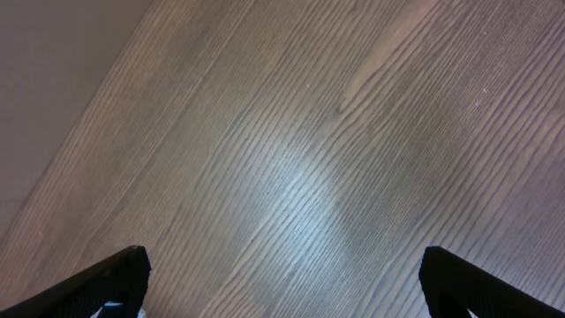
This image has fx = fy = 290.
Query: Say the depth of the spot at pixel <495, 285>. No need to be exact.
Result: ~6 cm
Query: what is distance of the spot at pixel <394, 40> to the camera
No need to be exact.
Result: ~39 cm
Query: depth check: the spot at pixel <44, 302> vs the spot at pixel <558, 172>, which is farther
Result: The spot at pixel <558, 172>
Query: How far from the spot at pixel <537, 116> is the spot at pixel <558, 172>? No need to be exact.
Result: ~7 cm
